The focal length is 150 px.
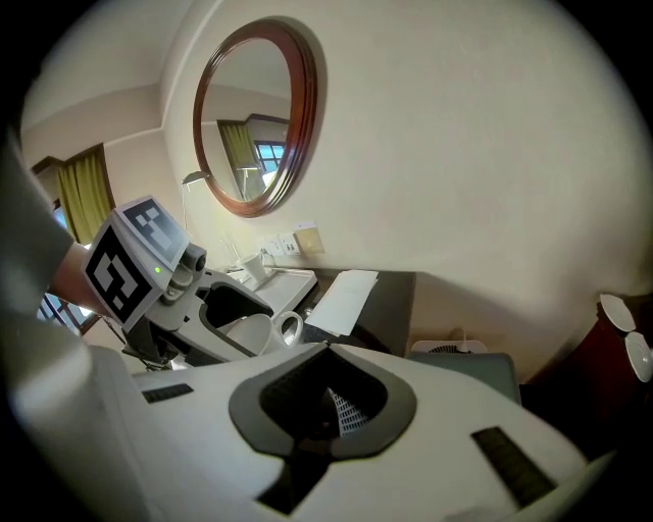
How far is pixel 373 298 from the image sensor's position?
0.341 m

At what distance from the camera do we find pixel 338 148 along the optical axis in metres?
0.321

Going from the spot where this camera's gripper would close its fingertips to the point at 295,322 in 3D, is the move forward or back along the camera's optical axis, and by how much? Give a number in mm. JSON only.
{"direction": "forward", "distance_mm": 240}

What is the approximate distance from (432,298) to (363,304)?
0.226m

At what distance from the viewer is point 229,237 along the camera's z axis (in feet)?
2.801

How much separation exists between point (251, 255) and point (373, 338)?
0.532 meters

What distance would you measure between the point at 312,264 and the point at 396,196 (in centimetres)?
37.2

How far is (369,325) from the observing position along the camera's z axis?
0.280 m

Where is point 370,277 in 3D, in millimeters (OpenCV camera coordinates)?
(115, 38, 406)

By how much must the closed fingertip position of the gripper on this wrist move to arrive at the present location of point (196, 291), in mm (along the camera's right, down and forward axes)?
(-124, -26, 18)

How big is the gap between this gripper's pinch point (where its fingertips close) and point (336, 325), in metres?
0.211

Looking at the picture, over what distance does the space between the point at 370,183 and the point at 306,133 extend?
8.21 inches

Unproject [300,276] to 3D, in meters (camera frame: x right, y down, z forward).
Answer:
(-0.091, 0.043, 0.500)

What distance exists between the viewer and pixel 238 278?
2.184 feet

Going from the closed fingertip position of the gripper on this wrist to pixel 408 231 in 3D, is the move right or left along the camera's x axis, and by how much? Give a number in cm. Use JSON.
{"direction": "right", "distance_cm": 20.1}

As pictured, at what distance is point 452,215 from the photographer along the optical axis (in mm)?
270

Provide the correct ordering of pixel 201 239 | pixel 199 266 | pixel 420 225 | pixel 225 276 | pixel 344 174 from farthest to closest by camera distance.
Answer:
1. pixel 201 239
2. pixel 344 174
3. pixel 420 225
4. pixel 225 276
5. pixel 199 266

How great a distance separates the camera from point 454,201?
0.255 meters

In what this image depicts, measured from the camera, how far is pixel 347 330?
0.932 ft

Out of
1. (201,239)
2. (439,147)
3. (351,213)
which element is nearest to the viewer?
(439,147)

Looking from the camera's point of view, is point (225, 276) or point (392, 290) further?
point (392, 290)

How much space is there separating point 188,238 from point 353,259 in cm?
41.2

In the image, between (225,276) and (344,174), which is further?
(344,174)

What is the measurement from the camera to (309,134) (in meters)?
0.321

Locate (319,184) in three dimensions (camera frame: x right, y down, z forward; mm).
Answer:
(-23, -221, 397)

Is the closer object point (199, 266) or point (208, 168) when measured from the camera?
point (199, 266)

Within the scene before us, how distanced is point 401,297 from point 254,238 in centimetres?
67.6
